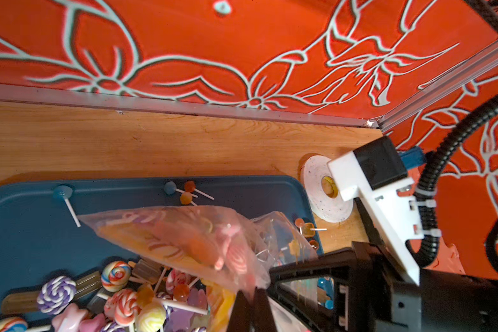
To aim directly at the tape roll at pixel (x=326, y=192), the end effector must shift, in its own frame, down.
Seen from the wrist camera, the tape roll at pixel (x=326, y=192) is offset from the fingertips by 14.4 centimeters to the right.
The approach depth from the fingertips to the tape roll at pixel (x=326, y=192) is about 28.2 centimeters.
